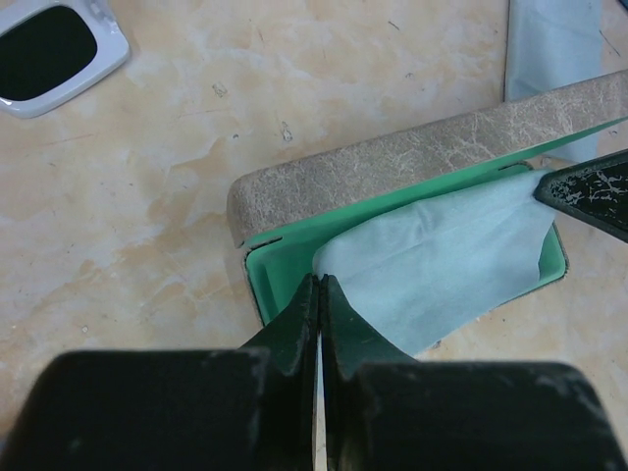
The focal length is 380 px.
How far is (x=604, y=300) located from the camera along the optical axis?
222 millimetres

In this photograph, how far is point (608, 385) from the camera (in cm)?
21.5

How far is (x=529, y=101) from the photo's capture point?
12.3 centimetres

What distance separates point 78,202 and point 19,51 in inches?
2.72

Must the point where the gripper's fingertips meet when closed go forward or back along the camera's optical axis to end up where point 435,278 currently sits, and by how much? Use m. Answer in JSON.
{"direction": "forward", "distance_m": 0.025}

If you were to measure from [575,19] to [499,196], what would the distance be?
0.16 m

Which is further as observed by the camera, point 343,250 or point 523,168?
point 523,168

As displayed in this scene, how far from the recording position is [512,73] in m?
0.22

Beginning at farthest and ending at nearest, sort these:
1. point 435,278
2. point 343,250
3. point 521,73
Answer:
point 521,73 > point 435,278 > point 343,250

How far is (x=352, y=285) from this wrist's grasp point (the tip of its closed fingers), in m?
0.02

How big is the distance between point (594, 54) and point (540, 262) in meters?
0.15

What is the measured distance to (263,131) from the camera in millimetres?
189

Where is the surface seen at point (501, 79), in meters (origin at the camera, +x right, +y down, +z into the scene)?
(0.108, -0.092, 0.225)

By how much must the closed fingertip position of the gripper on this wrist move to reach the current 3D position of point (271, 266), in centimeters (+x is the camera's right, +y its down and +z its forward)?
(-2.2, -0.6, 1.8)

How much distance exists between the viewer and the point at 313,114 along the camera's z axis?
0.643 feet

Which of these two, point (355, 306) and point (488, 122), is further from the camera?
point (355, 306)

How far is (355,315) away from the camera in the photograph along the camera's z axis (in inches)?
4.07

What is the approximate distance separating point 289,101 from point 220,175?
0.171ft

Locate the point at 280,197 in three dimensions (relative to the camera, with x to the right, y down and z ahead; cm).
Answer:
(-1.0, -1.0, 10.1)

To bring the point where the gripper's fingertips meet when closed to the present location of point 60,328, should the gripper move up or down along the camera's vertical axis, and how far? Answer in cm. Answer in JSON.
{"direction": "down", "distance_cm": 1.9}

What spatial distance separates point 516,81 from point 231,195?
20.1cm

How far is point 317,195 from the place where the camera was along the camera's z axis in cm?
10.3

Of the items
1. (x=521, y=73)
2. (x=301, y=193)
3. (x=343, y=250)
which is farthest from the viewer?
(x=521, y=73)

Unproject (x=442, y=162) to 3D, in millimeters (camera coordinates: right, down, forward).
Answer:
(36, -22, 113)

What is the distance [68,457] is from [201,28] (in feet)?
0.67

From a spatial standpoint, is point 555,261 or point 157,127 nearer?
point 157,127

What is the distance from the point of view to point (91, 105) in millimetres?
172
